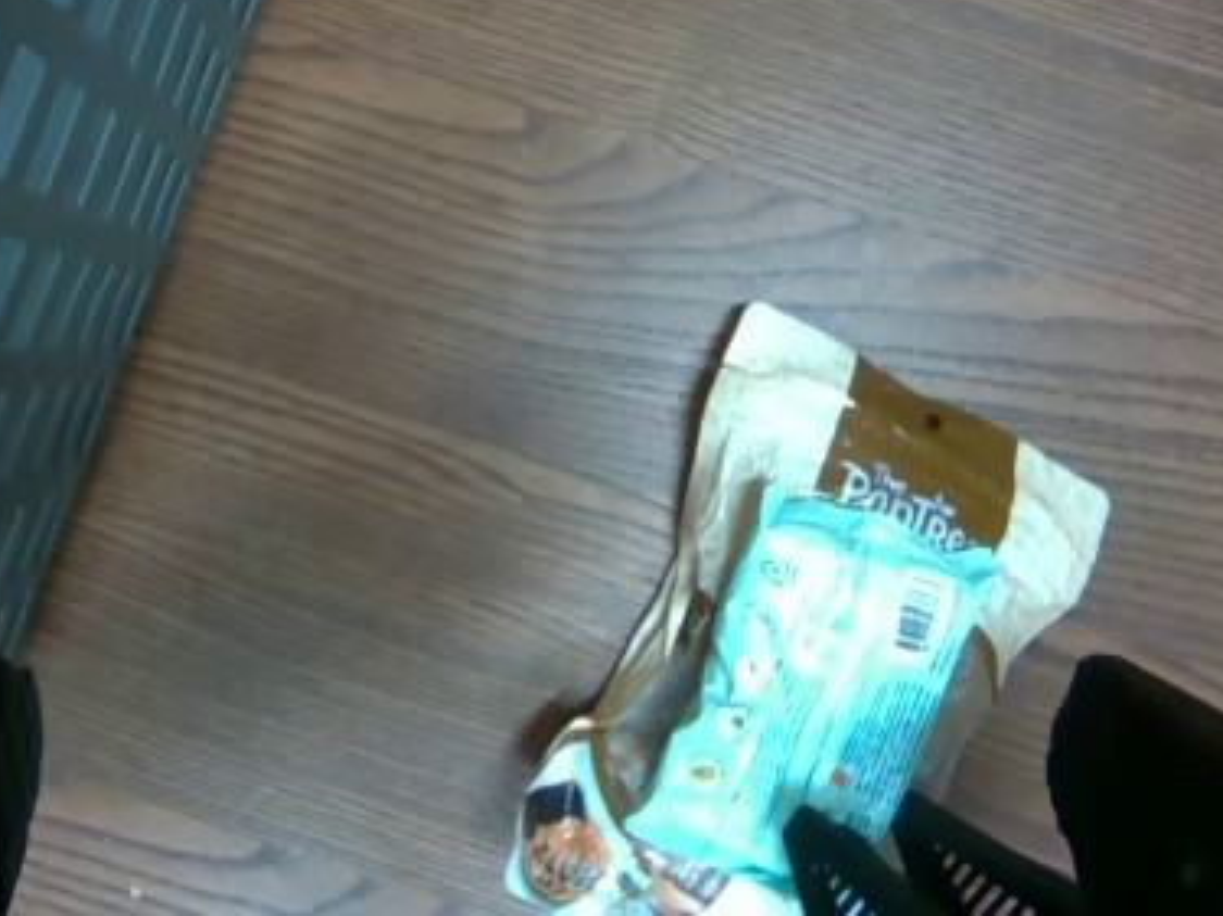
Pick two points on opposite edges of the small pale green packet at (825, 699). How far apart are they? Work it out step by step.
Real span ~ 7.3 cm
Edge pixels: (712, 653), (923, 740)
Apparent span = sqrt((923 - 712)**2 + (740 - 653)**2) = 228 px
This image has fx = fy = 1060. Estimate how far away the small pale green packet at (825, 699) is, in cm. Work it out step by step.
Depth = focal length * real span / apparent span = 1060 * 7.3 / 228 = 33.9 cm
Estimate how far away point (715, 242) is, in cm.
39.4
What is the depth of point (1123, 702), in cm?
8.5
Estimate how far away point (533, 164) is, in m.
0.39
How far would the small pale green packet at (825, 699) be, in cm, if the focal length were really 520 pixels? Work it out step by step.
Depth = focal length * real span / apparent span = 520 * 7.3 / 228 = 16.6 cm
